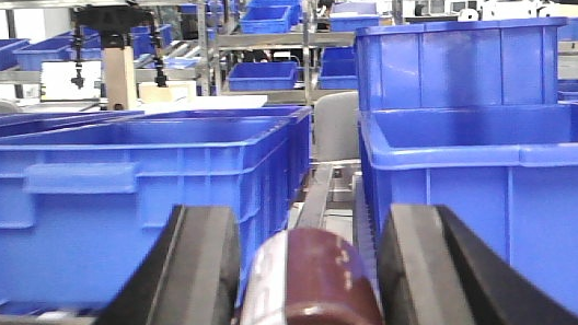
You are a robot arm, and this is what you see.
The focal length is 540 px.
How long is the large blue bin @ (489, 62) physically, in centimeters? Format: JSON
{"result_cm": 31.6}
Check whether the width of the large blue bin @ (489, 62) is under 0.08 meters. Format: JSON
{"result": false}
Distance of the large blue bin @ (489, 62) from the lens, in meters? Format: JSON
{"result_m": 0.865}
